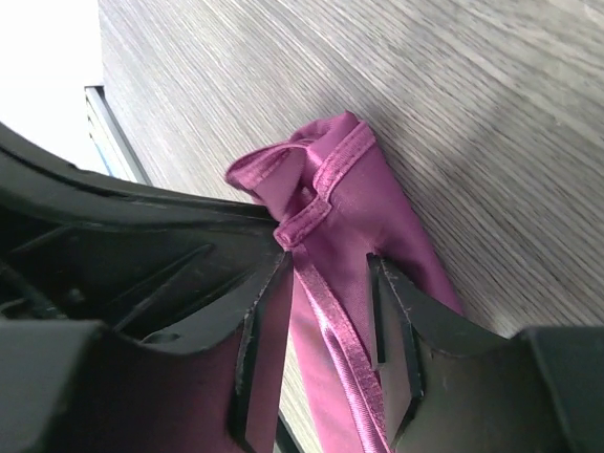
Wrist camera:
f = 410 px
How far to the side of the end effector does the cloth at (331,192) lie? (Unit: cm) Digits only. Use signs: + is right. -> 0.1
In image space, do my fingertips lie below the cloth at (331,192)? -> yes
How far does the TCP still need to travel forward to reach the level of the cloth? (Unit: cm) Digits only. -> 1.2
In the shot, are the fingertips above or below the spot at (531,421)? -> above
